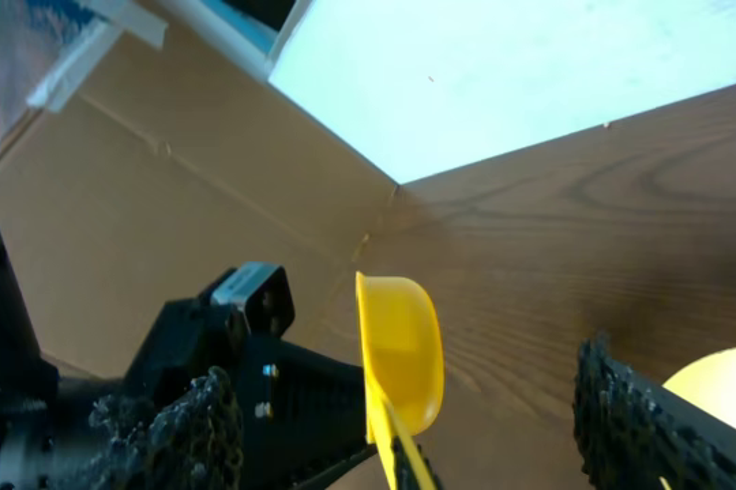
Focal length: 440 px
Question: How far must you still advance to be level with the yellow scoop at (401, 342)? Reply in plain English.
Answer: Still 5.0 centimeters.

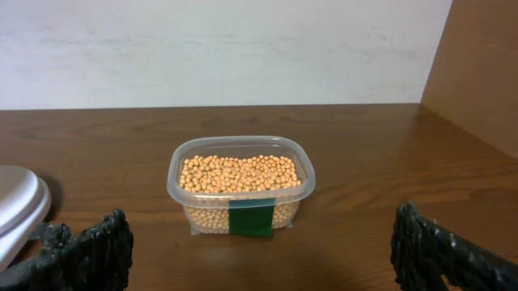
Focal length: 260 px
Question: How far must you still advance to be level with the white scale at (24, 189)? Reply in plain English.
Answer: Still 17.3 centimeters.

